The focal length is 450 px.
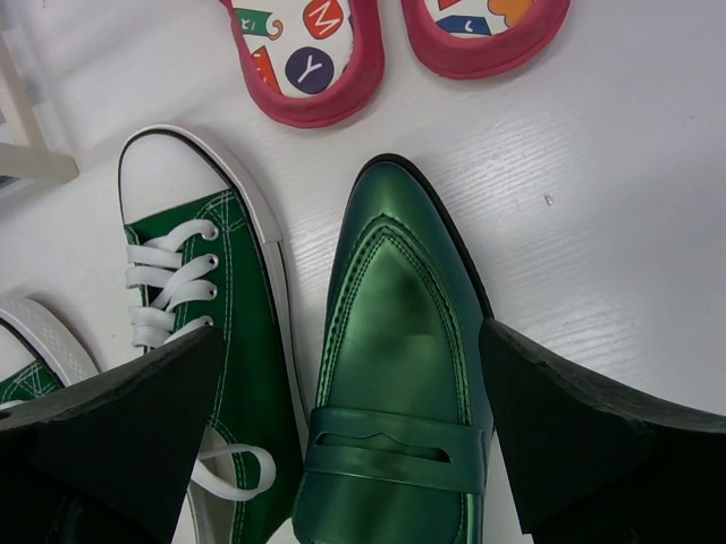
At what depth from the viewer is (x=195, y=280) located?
24.8 cm

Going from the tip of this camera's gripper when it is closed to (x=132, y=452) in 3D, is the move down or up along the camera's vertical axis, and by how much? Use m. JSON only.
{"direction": "down", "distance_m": 0.018}

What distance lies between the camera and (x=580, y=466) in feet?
0.262

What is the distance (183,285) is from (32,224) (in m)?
0.171

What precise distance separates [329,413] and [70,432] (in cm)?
15.9

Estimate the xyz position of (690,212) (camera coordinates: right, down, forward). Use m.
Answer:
(0.179, -0.035, 0.244)

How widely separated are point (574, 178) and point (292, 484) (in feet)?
0.802

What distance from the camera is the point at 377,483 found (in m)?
0.205

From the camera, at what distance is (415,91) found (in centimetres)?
26.7

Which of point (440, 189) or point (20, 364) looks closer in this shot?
point (440, 189)

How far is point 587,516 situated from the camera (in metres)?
0.078

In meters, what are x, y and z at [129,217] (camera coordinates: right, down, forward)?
(-0.139, -0.034, 0.263)

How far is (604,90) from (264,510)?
0.304 m

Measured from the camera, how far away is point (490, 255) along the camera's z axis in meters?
0.266

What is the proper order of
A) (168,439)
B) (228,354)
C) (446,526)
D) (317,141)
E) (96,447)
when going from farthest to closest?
(317,141)
(228,354)
(446,526)
(168,439)
(96,447)

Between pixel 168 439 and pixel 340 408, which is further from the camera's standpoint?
pixel 340 408

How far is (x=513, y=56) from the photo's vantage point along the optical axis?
0.233 meters

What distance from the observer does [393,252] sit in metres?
0.222

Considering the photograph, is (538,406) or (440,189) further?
(440,189)

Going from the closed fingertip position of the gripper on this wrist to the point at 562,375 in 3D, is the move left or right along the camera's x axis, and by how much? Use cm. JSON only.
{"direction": "right", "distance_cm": 4.7}

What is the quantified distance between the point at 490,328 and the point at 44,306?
0.336 metres

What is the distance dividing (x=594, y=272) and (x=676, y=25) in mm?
139

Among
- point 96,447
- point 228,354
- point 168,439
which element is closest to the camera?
point 96,447

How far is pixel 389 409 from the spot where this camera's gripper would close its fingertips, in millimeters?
83

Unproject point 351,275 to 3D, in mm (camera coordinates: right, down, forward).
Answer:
(-7, 0, 228)

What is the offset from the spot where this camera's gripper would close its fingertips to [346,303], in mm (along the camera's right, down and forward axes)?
(-4, -5, 81)

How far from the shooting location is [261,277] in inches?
10.53
